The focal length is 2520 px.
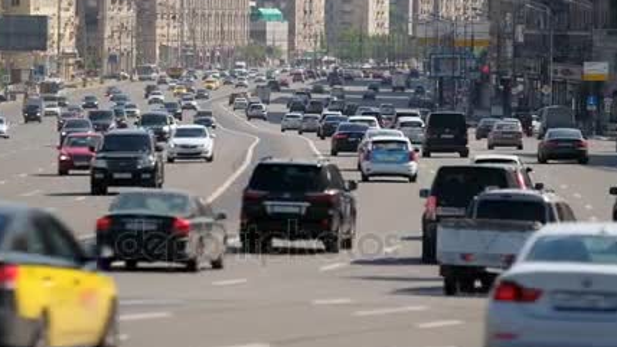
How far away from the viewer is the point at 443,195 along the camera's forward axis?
38.0 meters

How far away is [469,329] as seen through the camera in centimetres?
2450

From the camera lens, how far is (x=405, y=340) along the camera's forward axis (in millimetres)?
22847

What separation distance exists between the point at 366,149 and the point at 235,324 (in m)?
43.9

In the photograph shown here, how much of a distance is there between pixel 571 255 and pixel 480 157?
93.5 feet

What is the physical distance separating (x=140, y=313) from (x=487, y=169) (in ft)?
45.8

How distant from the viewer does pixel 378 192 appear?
205 ft

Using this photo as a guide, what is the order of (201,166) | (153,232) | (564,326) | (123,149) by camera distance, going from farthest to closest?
(201,166) > (123,149) > (153,232) > (564,326)

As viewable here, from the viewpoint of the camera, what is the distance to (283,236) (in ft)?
131

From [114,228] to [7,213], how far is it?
1657cm

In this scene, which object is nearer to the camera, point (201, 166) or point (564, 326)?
point (564, 326)

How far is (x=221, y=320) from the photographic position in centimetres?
2481

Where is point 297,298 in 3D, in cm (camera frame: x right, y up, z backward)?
(-12, -143, -2878)

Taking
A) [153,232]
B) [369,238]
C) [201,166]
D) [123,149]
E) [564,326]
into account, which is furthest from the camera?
[201,166]

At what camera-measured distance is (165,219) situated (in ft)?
111

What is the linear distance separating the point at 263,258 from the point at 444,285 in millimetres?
7692

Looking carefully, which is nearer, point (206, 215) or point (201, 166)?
point (206, 215)

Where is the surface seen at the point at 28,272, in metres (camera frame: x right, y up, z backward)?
(-1.90, -0.68, -17.08)

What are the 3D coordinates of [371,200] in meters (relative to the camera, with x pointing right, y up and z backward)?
(1.45, -0.63, -58.30)

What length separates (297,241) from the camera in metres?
41.6

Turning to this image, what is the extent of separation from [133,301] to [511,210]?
6.37 m

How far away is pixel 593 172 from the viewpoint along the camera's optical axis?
3086 inches

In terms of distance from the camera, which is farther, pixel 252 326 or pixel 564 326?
pixel 252 326
